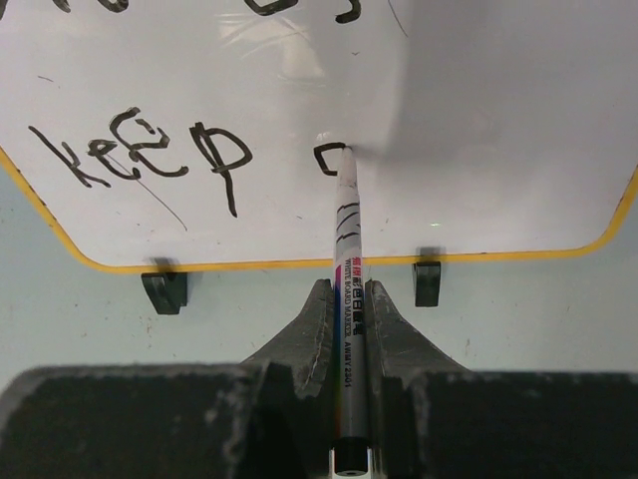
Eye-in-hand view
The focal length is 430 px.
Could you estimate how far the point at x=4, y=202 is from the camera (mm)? 296 millimetres
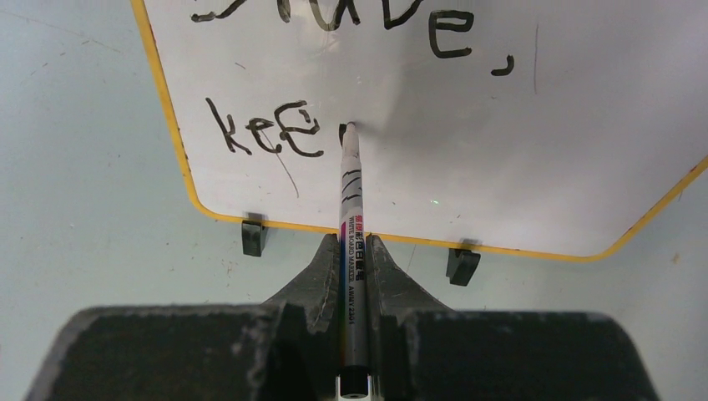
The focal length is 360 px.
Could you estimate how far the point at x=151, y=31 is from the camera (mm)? 157 millimetres
